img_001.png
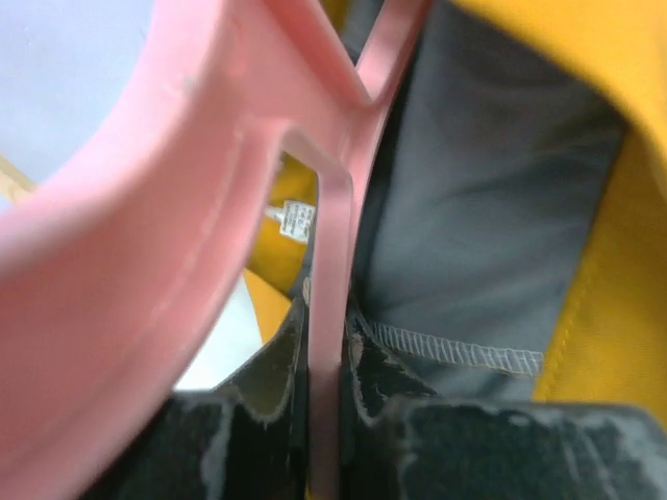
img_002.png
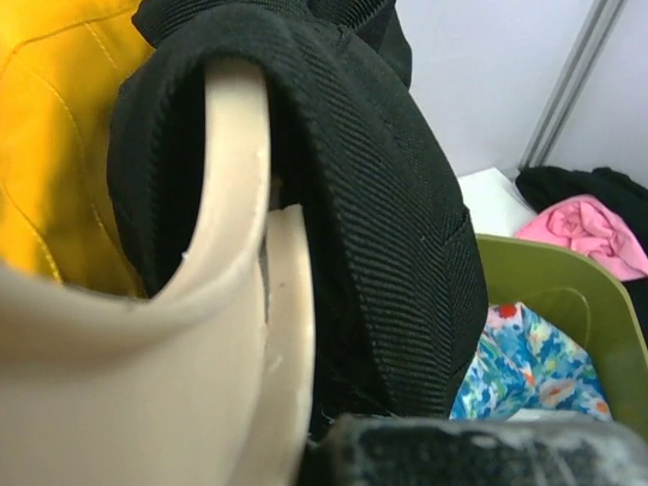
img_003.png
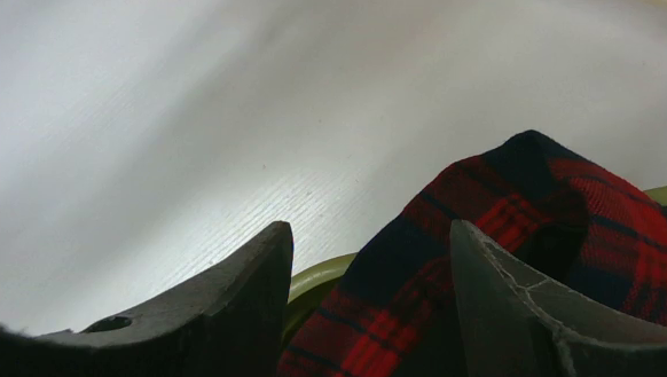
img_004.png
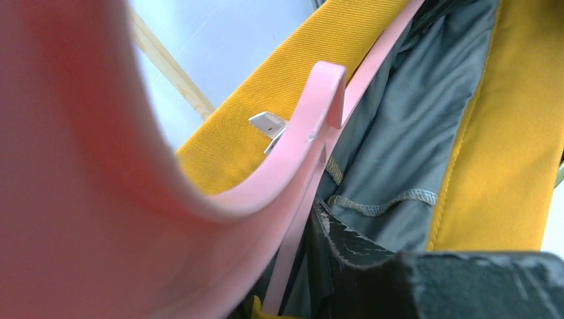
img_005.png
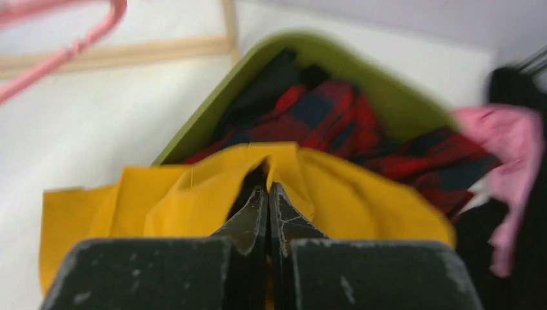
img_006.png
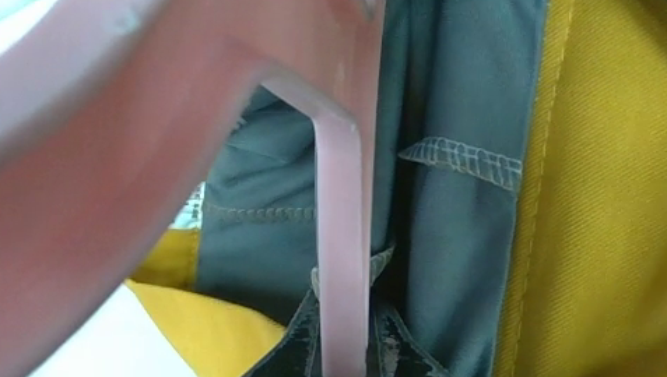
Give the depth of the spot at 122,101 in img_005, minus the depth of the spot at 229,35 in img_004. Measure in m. -0.13 m
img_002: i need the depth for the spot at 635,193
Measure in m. 0.77 m
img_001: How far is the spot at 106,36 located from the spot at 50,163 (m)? 0.19 m
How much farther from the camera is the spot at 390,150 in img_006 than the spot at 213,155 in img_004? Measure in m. 0.04 m
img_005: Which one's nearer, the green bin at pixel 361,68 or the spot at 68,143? the green bin at pixel 361,68
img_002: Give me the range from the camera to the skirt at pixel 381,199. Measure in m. 0.09 m
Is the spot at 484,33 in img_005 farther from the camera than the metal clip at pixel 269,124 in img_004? yes
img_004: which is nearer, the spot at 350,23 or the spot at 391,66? the spot at 350,23
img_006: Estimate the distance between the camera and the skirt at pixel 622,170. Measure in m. 0.12 m
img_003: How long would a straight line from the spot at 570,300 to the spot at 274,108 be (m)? 0.35 m
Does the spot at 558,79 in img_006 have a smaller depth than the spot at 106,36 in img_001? yes
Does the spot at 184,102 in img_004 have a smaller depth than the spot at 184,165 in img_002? no
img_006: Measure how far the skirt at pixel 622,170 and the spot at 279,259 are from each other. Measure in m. 0.10 m
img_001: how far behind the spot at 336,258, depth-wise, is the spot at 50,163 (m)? 0.42 m
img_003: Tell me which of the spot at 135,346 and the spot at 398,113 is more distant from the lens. the spot at 398,113
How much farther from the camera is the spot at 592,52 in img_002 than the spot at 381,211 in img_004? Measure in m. 0.66 m
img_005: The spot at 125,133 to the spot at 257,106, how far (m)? 0.26 m
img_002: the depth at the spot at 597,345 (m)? 0.57 m
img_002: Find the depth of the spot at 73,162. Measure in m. 0.22 m
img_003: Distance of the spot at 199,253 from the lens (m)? 0.41 m
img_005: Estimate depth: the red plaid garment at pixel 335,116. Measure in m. 0.30 m
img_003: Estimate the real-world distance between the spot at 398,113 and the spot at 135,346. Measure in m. 0.35 m
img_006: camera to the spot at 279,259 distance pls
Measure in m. 0.19 m
